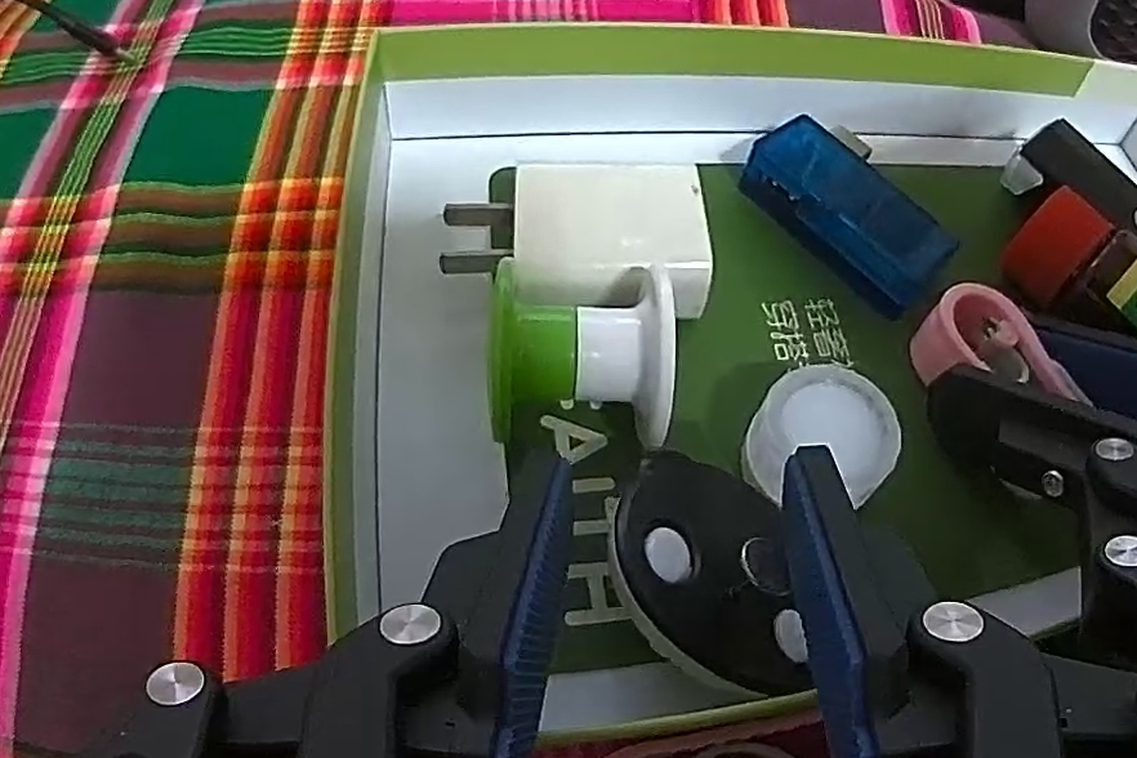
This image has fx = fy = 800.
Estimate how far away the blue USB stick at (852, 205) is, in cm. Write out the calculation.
Actual span ~ 2.6 cm
Opposite edges: (811, 253), (882, 173)
Span in pixels = sqrt((882 - 811)**2 + (253 - 173)**2) = 107 px
Depth = focal length * actual span / span in pixels = 800 * 2.6 / 107 = 19.4 cm
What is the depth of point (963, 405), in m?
0.149
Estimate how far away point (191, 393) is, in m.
0.141
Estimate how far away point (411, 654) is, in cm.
7.2
